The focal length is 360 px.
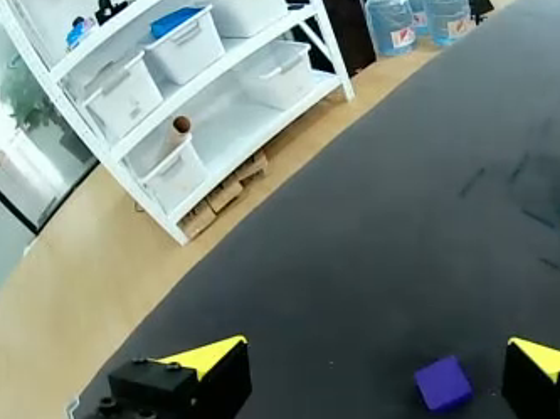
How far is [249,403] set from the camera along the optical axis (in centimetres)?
27.4

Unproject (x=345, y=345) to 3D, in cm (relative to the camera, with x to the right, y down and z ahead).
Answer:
(4.9, 11.1, 26.9)

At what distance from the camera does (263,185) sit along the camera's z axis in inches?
65.14

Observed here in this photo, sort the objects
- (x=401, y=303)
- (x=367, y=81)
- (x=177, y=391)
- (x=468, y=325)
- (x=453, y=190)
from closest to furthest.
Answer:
(x=177, y=391) < (x=468, y=325) < (x=401, y=303) < (x=453, y=190) < (x=367, y=81)

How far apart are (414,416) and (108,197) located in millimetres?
2533

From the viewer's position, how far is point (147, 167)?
1505 millimetres

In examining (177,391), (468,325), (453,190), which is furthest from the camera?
(453,190)

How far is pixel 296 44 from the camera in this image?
161.2 cm

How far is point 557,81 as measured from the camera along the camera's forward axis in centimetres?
33.9

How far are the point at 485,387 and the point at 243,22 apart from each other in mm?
1510

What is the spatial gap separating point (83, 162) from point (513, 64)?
3.304 metres

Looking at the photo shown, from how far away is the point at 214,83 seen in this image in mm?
1867

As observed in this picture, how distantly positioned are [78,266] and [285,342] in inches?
86.61

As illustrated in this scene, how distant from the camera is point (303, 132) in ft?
5.867

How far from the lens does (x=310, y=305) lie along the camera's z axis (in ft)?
1.009

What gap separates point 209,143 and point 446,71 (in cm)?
145.2

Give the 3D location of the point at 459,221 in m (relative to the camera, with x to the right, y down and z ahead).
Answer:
(0.161, 0.011, 0.290)

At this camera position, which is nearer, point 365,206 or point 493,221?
point 493,221

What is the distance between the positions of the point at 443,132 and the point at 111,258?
6.395 ft

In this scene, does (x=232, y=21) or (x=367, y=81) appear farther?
(x=367, y=81)

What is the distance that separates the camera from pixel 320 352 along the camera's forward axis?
27.6 centimetres

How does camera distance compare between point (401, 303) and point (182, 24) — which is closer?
point (401, 303)

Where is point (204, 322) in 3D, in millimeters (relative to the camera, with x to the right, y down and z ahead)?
(-83, 114, 349)
